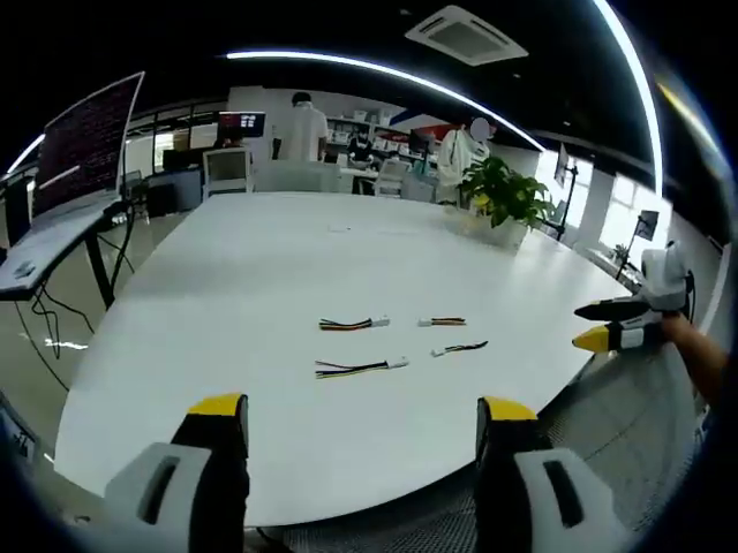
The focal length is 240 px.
Prompt: whats closer to the camera the point at <253, 438> or the point at <226, 273>
1: the point at <226, 273> 2: the point at <253, 438>
Response: 2

Prompt: Between the point at <316, 423> and the point at <524, 345>, how much farther out is the latter?
1: 26.0 cm 2: 9.0 cm 3: 18.3 cm 4: 12.8 cm
Response: 4

Prompt: Let me know the depth of the point at <549, 202>.
1: 65.4 cm 2: 29.9 cm
Response: 1

Prompt: What is the distance between the point at <549, 202> and the point at <226, 273>, measured point to point?
1: 98.1 cm 2: 167.5 cm
Response: 1

Prompt: How far from the camera would you say the point at <499, 393> is?
1: 22.8 cm 2: 13.7 cm
Response: 1

Prompt: What distance separates the point at <499, 393> from the point at <253, 438>?
1: 25.5 cm 2: 16.2 cm
Response: 1

Prompt: At what distance from the camera does the point at <291, 251> appear?
1: 84.2 cm 2: 47.6 cm
Response: 2

